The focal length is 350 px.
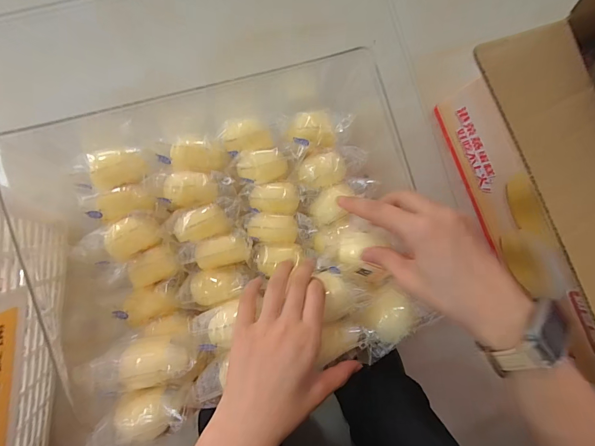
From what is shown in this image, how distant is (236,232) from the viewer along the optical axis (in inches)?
14.62

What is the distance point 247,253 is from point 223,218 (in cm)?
4.6

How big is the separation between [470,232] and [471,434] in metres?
0.329

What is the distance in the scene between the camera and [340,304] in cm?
31.8

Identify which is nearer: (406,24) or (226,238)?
(226,238)

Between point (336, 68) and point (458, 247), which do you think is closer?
point (458, 247)

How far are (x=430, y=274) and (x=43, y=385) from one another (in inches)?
15.99

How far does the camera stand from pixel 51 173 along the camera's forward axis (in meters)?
0.392

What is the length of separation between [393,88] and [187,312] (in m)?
0.399

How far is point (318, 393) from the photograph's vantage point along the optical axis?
0.280 m

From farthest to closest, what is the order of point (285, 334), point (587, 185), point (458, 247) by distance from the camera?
point (587, 185)
point (285, 334)
point (458, 247)

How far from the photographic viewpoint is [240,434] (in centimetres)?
23.7

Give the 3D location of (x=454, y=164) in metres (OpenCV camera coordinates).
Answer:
(0.223, -0.082, 0.484)

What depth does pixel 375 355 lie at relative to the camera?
12.75 inches

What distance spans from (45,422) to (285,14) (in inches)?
21.61

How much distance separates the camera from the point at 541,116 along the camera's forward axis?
0.325 m

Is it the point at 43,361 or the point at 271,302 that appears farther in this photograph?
the point at 43,361

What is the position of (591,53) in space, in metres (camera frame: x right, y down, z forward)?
(0.392, -0.226, 0.451)

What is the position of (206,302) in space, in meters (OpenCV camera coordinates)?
(-0.097, 0.085, 0.370)

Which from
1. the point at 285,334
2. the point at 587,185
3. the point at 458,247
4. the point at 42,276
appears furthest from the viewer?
the point at 42,276

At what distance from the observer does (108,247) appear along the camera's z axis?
1.155ft

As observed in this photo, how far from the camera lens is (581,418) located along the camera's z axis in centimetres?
22.6
